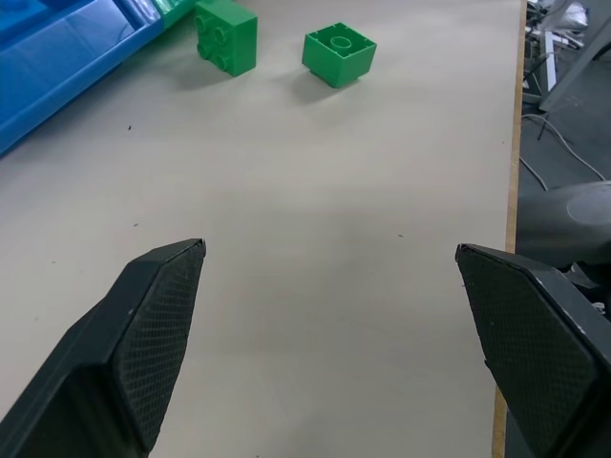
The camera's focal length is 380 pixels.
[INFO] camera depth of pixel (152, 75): 0.212 meters
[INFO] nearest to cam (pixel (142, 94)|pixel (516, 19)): Pixel (142, 94)
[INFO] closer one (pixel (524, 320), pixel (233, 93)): Pixel (524, 320)
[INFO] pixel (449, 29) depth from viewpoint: 0.290 meters
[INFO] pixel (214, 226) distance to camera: 0.156 meters
